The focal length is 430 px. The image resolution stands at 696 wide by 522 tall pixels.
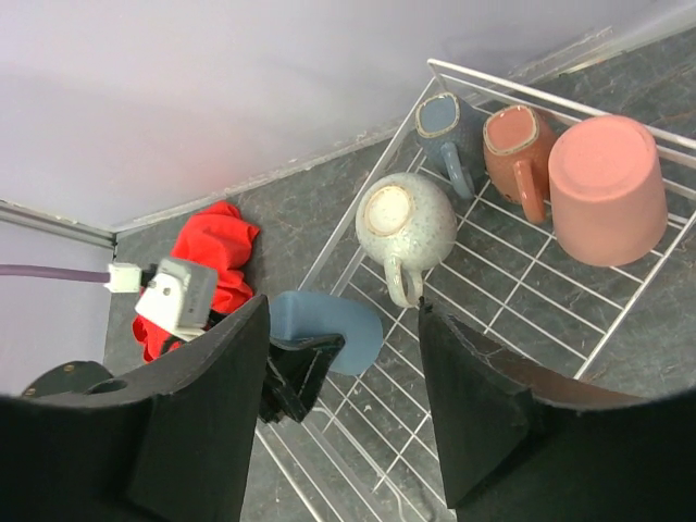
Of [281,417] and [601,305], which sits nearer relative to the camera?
[281,417]

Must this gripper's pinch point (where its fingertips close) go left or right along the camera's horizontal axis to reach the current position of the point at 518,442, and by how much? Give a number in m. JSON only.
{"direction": "right", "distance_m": 0.028}

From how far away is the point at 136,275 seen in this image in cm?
28.6

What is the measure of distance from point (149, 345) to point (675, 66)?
30.67 inches

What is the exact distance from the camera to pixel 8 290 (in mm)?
787

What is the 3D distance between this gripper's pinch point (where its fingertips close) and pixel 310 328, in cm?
23.6

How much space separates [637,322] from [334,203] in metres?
0.39

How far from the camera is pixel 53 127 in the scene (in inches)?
22.14

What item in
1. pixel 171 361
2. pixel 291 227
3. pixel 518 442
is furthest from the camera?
pixel 291 227

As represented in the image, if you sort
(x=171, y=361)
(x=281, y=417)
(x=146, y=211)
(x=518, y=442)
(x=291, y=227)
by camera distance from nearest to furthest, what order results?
(x=518, y=442) → (x=171, y=361) → (x=281, y=417) → (x=291, y=227) → (x=146, y=211)

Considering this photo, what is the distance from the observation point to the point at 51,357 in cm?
82.7

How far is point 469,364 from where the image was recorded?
0.295ft

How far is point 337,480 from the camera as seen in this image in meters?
0.51

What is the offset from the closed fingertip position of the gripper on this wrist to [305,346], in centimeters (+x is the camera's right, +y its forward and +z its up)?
(-3.3, 19.5, -5.1)

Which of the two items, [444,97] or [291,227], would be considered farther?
[291,227]

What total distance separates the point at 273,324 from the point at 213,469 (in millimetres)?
315

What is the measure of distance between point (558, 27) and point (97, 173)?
67.7 centimetres

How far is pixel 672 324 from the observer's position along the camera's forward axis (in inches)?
14.49

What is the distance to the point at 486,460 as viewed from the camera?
79 mm

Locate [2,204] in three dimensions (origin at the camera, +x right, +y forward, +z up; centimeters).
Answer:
(-64.6, 78.6, 10.7)

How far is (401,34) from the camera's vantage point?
430mm

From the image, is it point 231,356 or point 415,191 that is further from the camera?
point 415,191

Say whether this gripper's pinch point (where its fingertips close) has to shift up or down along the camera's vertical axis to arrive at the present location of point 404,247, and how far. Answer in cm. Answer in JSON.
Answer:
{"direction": "up", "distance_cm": 3.0}

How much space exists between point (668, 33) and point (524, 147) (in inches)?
9.50

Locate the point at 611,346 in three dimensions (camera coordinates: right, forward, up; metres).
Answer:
(0.244, 0.388, -0.078)

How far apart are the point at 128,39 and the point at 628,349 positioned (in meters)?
0.57

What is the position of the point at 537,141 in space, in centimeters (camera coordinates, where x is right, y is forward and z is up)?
(15.3, 33.9, 9.7)
